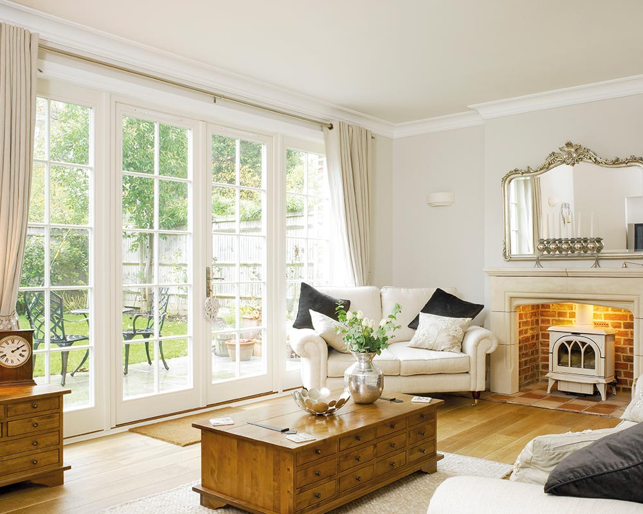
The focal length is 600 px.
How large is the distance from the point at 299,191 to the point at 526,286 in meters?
2.24

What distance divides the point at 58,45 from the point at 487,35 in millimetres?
2794

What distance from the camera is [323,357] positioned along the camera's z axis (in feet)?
15.4

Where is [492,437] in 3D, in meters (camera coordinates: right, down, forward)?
(1.16, 1.22, 4.07)

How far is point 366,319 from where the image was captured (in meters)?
3.27

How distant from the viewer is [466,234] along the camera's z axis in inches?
238

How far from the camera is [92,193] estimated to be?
160 inches

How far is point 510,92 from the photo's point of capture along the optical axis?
17.3 feet

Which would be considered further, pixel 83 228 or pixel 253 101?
pixel 253 101

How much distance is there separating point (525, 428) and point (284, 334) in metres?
2.18

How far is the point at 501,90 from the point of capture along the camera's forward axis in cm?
523

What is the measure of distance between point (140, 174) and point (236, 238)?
1.01 meters

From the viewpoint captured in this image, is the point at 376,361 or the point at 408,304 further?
the point at 408,304

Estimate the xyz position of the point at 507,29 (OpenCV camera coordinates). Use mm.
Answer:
(1207, -1478, 3889)

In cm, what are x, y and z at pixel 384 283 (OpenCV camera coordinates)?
(68, 29, 643)

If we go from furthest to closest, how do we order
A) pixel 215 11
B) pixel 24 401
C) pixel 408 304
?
pixel 408 304 → pixel 215 11 → pixel 24 401

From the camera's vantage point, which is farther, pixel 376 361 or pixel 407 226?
pixel 407 226

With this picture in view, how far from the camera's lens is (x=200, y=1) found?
348 centimetres

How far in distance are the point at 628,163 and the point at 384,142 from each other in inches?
96.5

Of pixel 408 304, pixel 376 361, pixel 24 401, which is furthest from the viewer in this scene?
pixel 408 304

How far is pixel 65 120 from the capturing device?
12.9 feet

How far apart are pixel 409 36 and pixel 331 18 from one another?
0.60 metres

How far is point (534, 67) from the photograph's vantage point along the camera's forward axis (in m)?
4.65
